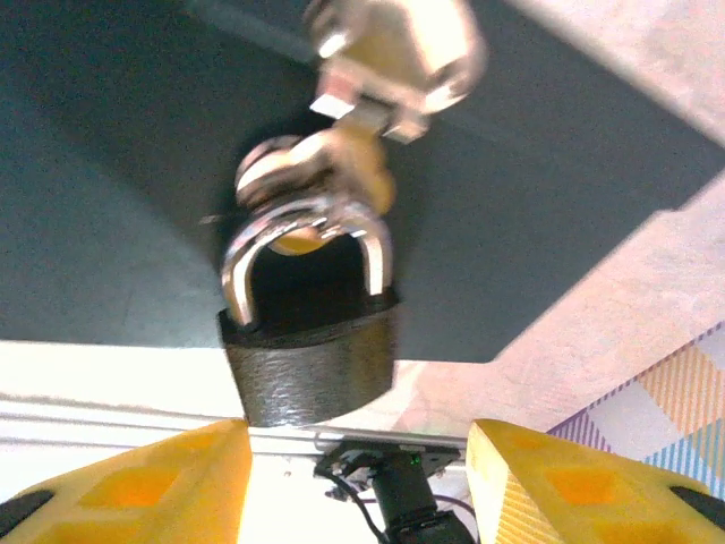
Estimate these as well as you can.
Tell me the distance from the viewpoint to the spot at (417, 133). Answer: ~60 mm
Measured from the camera, is the spot at (411, 337) farther than the spot at (568, 93)? Answer: yes
How far away from the viewer does the padlock at (312, 363) sit? Answer: ~76 mm
How much more distant than the spot at (387, 154) is the spot at (697, 388)? Answer: ~523 mm
Give me the depth of the spot at (559, 236). Answer: ~92 mm
